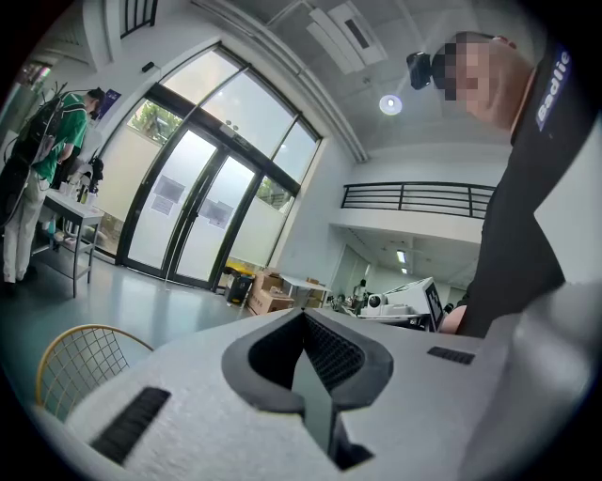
In the real scene, the spot at pixel (281,274) and the spot at pixel (401,149) are separated by 4.42 m, point to point.
Between the spot at pixel (373,285) and the balcony railing at (419,196), the more distant from the lens is the spot at pixel (373,285).
Going straight from the spot at pixel (258,257) to the balcony railing at (419,196) covers 3.53 m.
